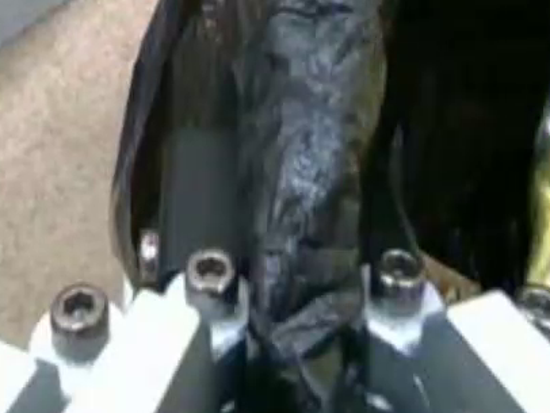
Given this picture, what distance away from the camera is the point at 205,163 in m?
0.115

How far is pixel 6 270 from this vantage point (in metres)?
0.459

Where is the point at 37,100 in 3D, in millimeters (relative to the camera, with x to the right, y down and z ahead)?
(-194, -64, 518)

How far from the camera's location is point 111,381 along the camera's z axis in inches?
3.16

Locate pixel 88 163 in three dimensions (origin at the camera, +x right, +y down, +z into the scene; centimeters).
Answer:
(-14.6, -2.5, 50.4)

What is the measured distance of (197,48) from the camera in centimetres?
13.8

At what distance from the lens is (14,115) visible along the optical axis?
1.669 ft

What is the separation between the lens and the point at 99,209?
491 mm

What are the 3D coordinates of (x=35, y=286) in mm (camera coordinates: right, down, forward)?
(-169, 43, 458)

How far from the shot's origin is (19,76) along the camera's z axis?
524mm

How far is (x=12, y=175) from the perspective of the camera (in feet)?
1.603

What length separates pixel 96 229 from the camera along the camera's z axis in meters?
0.484
